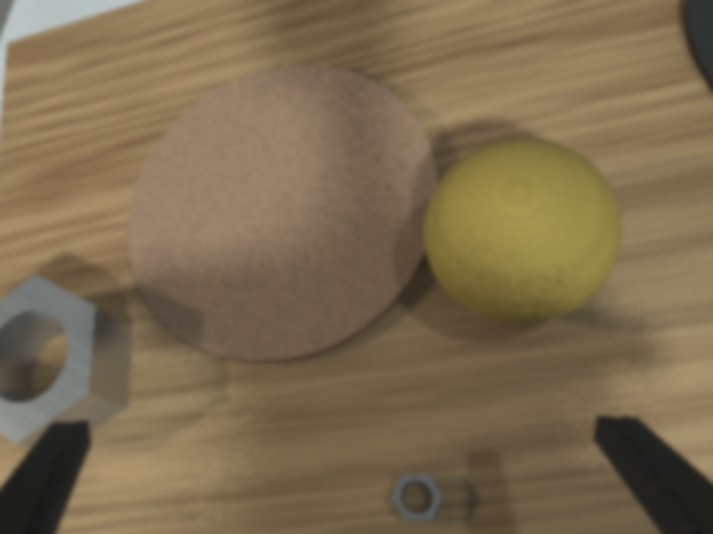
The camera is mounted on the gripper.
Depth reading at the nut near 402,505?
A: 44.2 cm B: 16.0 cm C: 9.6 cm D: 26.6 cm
B
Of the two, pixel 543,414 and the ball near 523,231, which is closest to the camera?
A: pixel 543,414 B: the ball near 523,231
B
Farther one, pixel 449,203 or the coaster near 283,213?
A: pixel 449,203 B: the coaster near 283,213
B
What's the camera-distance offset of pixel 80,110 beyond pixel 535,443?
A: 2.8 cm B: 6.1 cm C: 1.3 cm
B
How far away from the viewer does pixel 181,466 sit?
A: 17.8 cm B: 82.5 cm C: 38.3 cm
A
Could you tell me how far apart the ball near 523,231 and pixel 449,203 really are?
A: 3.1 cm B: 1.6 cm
B
